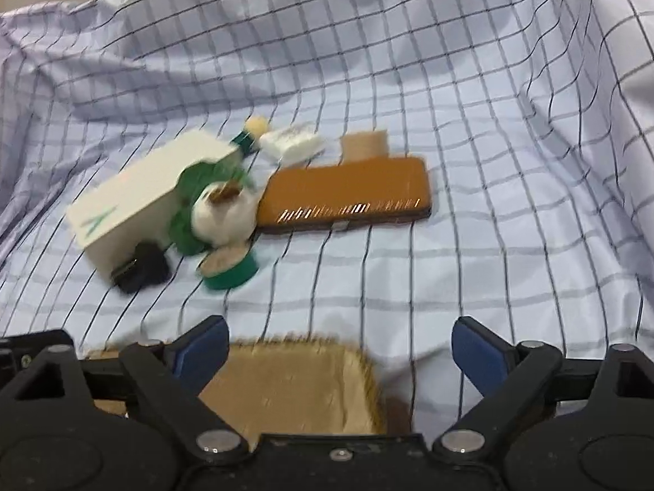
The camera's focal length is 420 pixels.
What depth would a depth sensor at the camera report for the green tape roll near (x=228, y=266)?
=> 308 mm.
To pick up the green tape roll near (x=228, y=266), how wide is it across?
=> 44 mm.
